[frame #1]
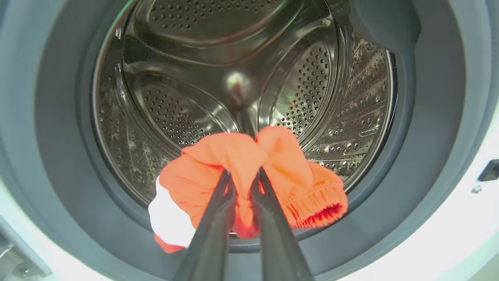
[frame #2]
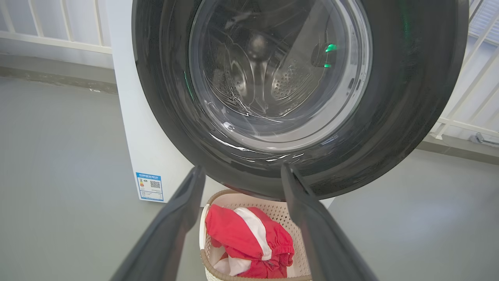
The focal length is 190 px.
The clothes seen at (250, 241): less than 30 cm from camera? No.
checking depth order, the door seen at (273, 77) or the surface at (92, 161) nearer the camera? door seen at (273, 77)
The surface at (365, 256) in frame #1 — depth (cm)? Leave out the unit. 18.1
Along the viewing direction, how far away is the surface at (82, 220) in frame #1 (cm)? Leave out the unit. 13.2
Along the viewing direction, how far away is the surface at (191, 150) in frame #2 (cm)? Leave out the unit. 40.6
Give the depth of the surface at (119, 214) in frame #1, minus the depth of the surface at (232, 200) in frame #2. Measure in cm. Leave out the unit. -32.6
